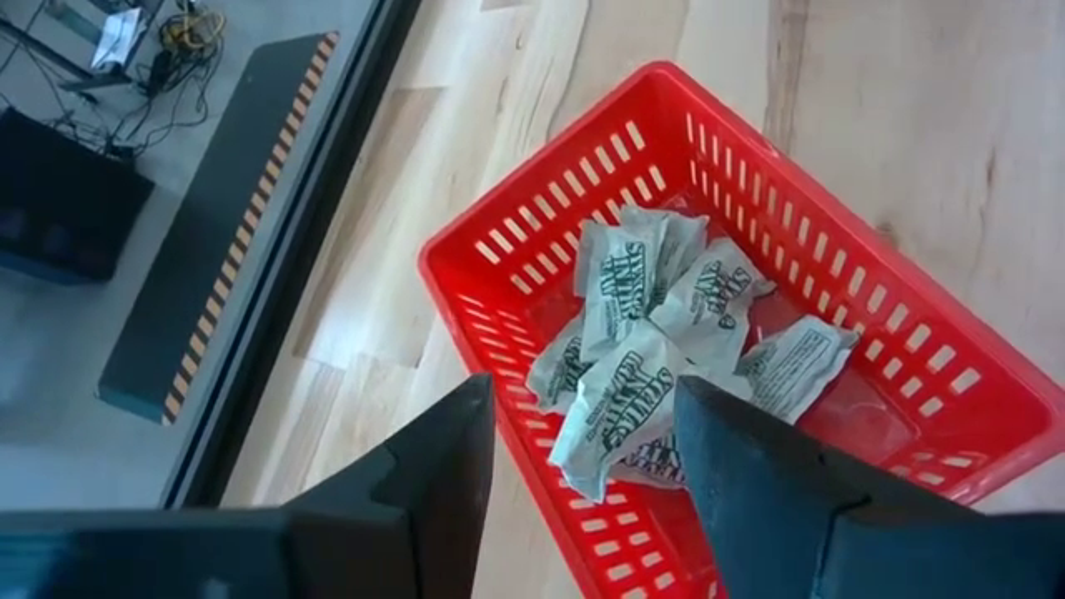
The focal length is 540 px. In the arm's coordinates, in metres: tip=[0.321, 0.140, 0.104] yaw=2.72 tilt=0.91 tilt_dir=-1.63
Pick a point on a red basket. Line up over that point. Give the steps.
Red basket: pixel (941, 406)
Going straight down, the gripper lands at: (640, 442)
Offset right in the picture ≈ 0.075 m
Offset up in the picture ≈ 0.008 m
Picture right, in the arm's axes = (cos(yaw), sin(yaw)) = (cos(2.72), sin(2.72)) = (-0.912, 0.409)
Picture up, in the arm's axes = (-sin(yaw), cos(yaw)) = (-0.409, -0.912)
Move = offset right · picture right + offset up · picture up = 0.075 · (-0.912, 0.409) + 0.008 · (-0.409, -0.912) = (-0.072, 0.023) m
Goal = tip + move = (0.321, 0.140) + (-0.072, 0.023) = (0.249, 0.163) m
Distance to move = √((-0.072)² + 0.023²) = 0.076 m
Lined up already (within 0.02 m)? 0.076 ≥ 0.02, so no
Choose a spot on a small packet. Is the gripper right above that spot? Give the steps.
Small packet: pixel (792, 363)
Going straight down, the gripper lands at: (640, 442)
Offset right in the picture ≈ 0.041 m
Offset up in the picture ≈ 0.028 m
Picture right, in the arm's axes = (cos(yaw), sin(yaw)) = (cos(2.72), sin(2.72)) = (-0.912, 0.409)
Picture up, in the arm's axes = (-sin(yaw), cos(yaw)) = (-0.409, -0.912)
Move = offset right · picture right + offset up · picture up = 0.041 · (-0.912, 0.409) + 0.028 · (-0.409, -0.912) = (-0.049, -0.009) m
Goal = tip + move = (0.321, 0.140) + (-0.049, -0.009) = (0.272, 0.131) m
Distance to move = √((-0.049)² + (-0.009)²) = 0.050 m
Lined up (within 0.02 m)? 0.050 ≥ 0.02, so no
